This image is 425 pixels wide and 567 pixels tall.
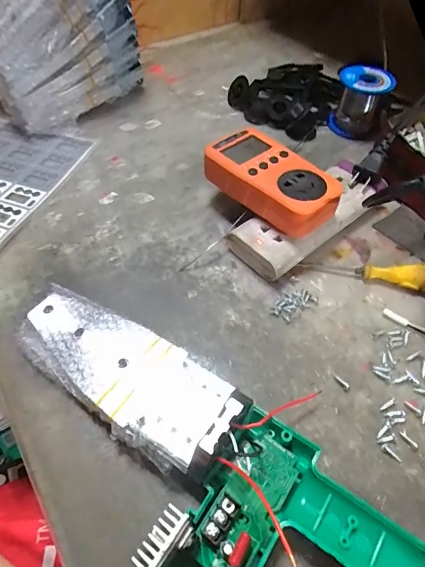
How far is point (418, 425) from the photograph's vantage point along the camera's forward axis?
0.273 meters

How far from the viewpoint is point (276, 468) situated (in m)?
0.236

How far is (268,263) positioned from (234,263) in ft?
0.125

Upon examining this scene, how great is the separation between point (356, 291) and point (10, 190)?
36.3 cm

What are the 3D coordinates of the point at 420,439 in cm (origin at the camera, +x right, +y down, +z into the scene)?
(14.6, 11.0, 26.7)

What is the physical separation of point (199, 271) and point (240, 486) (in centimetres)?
18.2

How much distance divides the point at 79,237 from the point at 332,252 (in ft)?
0.812

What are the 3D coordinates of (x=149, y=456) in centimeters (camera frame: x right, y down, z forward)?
(-4.0, 10.8, 23.7)

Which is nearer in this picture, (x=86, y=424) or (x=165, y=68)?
(x=86, y=424)

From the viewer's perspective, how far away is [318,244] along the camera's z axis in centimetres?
35.5

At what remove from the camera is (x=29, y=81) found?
426 mm

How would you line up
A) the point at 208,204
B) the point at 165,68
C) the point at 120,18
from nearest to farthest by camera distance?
the point at 208,204 → the point at 120,18 → the point at 165,68

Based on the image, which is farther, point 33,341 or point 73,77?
point 73,77

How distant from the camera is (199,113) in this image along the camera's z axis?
0.498 metres

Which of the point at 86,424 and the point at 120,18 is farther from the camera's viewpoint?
the point at 120,18

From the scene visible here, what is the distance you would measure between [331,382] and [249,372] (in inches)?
2.51

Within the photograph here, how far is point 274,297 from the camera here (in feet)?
1.098

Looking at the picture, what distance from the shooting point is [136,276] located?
0.343 m

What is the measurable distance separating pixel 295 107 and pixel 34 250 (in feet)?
1.107

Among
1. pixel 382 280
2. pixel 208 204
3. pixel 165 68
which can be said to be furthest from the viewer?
pixel 165 68

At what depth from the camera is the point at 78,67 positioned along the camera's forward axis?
45.5cm

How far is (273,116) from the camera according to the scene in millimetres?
486

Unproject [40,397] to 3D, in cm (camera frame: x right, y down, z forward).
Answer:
(-12.6, 8.4, 27.7)
